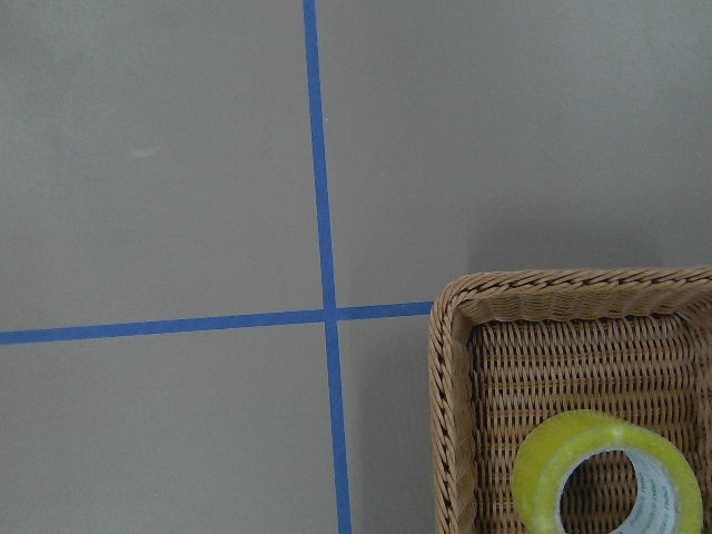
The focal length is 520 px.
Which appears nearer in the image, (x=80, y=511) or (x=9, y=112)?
(x=80, y=511)

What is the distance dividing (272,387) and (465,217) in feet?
0.684

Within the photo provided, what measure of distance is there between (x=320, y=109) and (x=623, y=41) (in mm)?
261

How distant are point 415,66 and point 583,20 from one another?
0.148m

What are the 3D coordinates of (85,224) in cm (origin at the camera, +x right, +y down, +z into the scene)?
(-22.4, -3.7, 42.6)

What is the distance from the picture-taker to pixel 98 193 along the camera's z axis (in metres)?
0.428

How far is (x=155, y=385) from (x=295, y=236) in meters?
0.164

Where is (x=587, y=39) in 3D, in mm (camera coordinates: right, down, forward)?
(195, -194, 434)

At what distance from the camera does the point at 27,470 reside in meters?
0.410

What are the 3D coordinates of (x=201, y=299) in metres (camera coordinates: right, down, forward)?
(-0.125, 0.025, 0.420)

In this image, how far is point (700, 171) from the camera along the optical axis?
0.423 m

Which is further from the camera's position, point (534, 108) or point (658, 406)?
point (534, 108)

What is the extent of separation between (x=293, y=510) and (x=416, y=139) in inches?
12.35

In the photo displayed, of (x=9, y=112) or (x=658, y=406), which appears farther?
(x=9, y=112)

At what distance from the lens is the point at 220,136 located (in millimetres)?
430

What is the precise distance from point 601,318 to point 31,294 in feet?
1.502

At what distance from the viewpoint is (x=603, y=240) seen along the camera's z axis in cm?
41.9

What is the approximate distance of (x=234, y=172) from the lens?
1.403 feet

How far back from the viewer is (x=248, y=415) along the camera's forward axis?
412 millimetres

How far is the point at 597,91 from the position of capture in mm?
430

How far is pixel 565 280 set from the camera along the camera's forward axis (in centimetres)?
34.9
